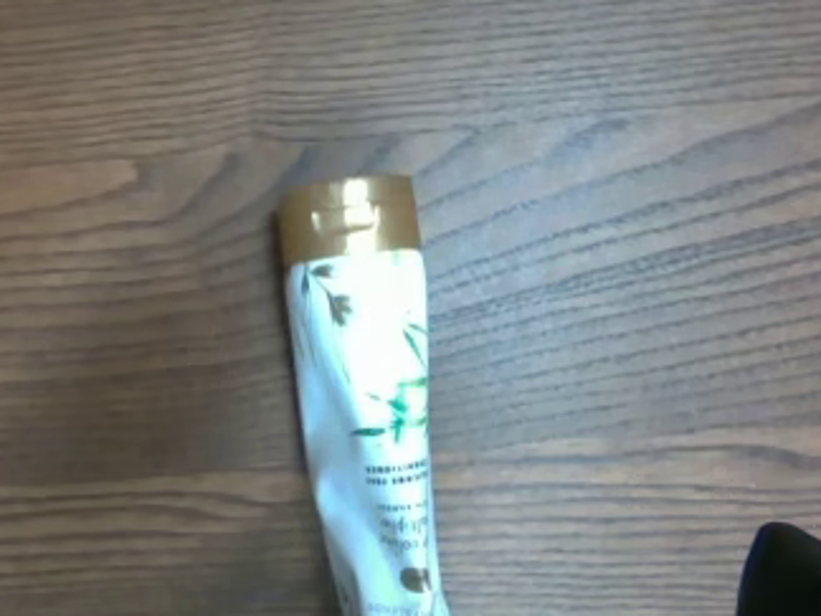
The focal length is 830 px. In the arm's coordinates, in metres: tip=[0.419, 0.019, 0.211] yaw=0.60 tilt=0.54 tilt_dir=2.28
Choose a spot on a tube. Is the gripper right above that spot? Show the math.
Tube: at (366, 457)
Spot straight below the gripper: (324, 427)
Error right in the image ~ 0.014 m
Error up in the image ~ -0.008 m
Image right, in the arm's axes = (cos(yaw), sin(yaw)) = (cos(0.60), sin(0.60)) = (0.825, 0.565)
Image up, in the arm's axes = (-sin(yaw), cos(yaw)) = (-0.565, 0.825)
Move = error right * image right + error up * image up = 0.014 * (0.825, 0.565) + (-0.008) * (-0.565, 0.825) = (0.016, 0.001) m
New position = tip + move = (0.419, 0.019) + (0.016, 0.001) = (0.435, 0.020) m
Distance to move = sqrt(0.016**2 + 0.001**2) = 0.016 m
Lined up (within 0.02 m)? 0.016 < 0.02, so yes
